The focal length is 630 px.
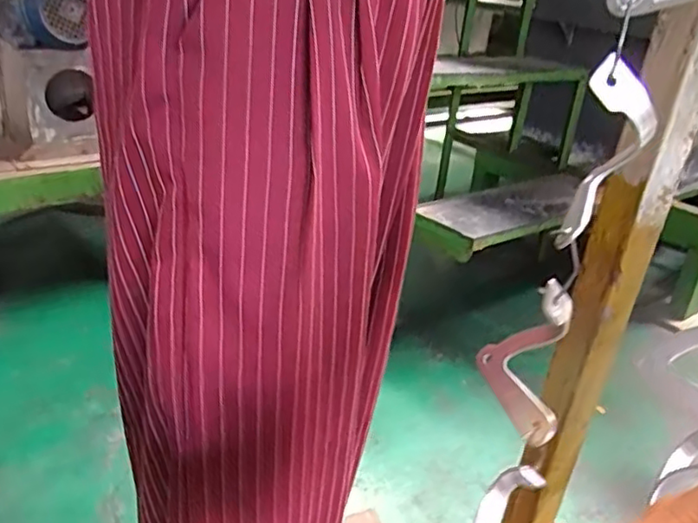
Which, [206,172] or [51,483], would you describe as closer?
[206,172]

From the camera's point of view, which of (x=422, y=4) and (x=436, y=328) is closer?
(x=422, y=4)

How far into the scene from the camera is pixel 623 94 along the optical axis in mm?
309

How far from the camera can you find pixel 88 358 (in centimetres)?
136.5

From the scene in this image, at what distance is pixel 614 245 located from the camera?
0.41 metres

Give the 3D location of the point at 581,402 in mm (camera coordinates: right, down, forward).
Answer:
(169, 103, 459)

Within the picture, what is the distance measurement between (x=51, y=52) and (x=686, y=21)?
1316 mm

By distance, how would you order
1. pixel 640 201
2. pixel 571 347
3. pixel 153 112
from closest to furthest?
1. pixel 153 112
2. pixel 640 201
3. pixel 571 347

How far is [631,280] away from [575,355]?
0.07m

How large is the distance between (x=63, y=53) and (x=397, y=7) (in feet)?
3.85

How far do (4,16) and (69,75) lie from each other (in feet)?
0.55

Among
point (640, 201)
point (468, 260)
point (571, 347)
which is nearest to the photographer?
point (640, 201)

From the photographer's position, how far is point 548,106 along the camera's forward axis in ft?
6.59

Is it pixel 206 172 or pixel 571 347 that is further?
pixel 571 347

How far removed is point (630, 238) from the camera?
15.60 inches

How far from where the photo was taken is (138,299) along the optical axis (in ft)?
1.37

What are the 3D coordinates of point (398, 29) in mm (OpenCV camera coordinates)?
(32, -149, 404)

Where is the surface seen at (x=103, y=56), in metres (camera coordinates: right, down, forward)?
(-0.155, -0.130, 0.399)

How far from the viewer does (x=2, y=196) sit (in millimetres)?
1263

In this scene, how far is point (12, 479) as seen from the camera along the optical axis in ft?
3.47

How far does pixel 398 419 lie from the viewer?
4.392 ft

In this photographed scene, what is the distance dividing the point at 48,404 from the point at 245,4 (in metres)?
1.11

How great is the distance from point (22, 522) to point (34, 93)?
94.1 cm
